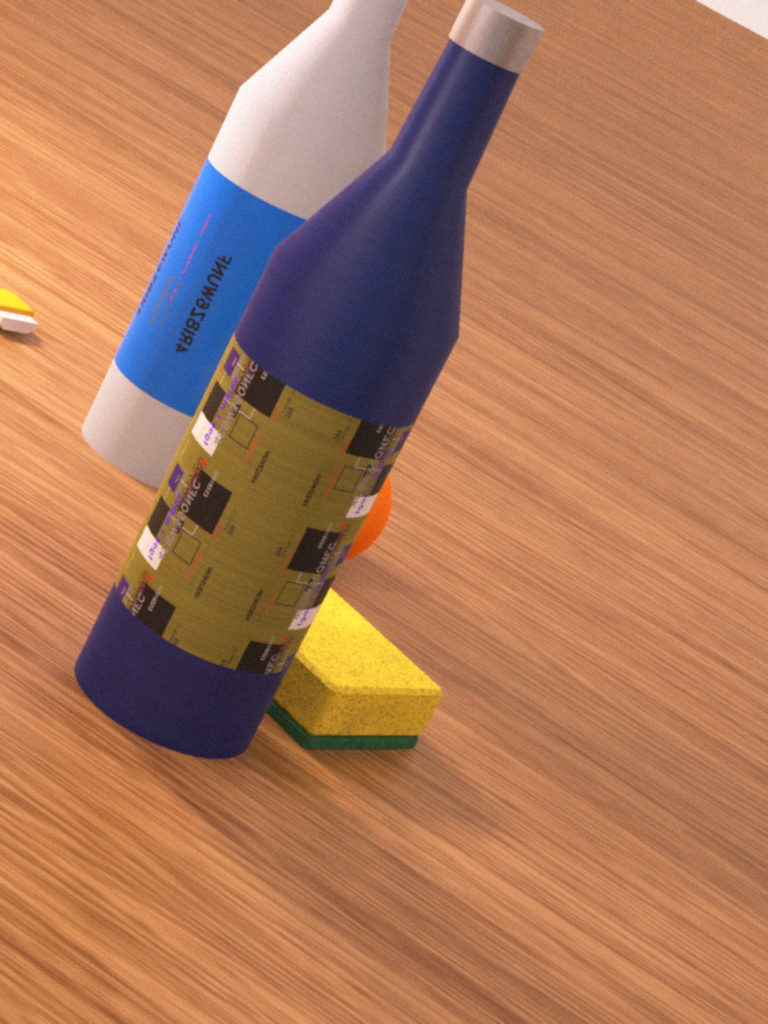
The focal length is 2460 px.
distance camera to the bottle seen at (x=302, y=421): 0.892 m
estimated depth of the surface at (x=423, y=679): 1.035 m
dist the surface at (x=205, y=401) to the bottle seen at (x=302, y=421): 0.048 m
